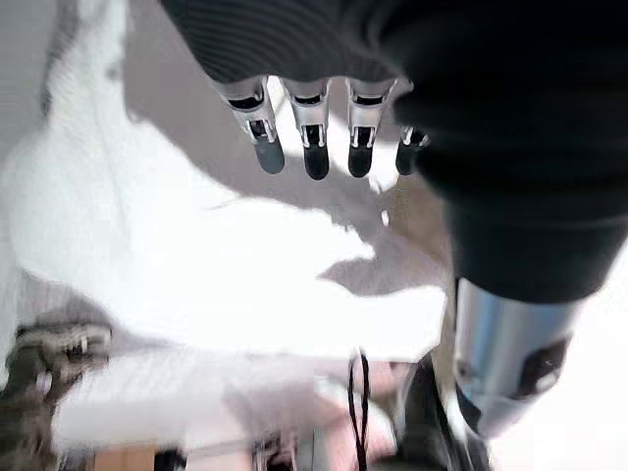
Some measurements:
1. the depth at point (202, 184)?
Around 44.1 centimeters.
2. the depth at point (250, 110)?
Around 13.7 centimeters.
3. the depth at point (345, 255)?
Around 47.9 centimeters.
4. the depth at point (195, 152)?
Around 42.2 centimeters.
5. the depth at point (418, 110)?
Around 6.9 centimeters.
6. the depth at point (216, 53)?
Around 9.0 centimeters.
